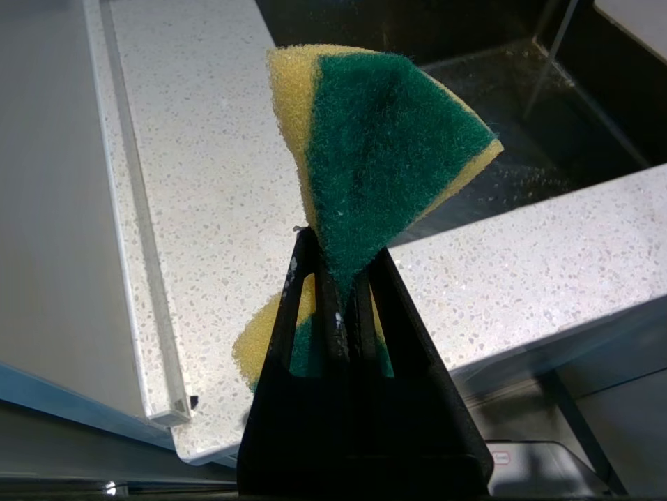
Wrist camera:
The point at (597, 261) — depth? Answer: About 36.3 centimeters
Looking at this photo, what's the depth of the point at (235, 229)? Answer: About 36.1 centimeters
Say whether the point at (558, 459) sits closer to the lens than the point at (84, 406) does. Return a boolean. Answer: False
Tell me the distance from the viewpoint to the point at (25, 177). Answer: About 18.4 centimeters
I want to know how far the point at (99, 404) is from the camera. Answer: About 19.0 centimeters
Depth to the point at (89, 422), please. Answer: About 20.3 centimeters
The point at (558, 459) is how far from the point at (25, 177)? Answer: About 99.0 centimeters
